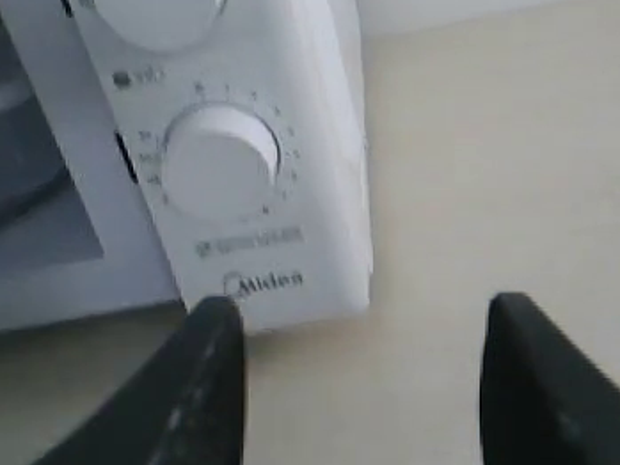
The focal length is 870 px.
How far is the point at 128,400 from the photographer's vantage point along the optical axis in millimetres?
92

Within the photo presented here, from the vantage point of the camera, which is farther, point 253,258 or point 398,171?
point 398,171

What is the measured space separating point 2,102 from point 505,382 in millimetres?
389

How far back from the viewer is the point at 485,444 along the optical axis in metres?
0.120

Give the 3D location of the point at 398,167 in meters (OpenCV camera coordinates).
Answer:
(0.054, -0.039, 0.527)

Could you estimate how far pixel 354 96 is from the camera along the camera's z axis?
18.24 inches

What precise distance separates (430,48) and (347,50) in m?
0.200

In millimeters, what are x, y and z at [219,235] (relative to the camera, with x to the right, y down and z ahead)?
(-38, 1, 375)

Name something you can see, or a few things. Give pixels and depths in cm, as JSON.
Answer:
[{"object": "dial panel", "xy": [185, 91], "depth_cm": 33.6}]

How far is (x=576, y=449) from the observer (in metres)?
0.081

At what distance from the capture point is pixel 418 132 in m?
0.557

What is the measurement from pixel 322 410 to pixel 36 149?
0.209m

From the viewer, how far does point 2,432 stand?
0.426 m

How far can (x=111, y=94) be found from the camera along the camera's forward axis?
0.339 meters

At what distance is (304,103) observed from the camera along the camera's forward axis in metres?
0.343

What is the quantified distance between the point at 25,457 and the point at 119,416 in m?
0.346

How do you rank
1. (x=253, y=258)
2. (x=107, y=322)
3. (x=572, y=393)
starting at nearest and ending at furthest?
(x=572, y=393) → (x=253, y=258) → (x=107, y=322)

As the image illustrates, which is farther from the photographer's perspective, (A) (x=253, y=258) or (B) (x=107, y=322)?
(B) (x=107, y=322)
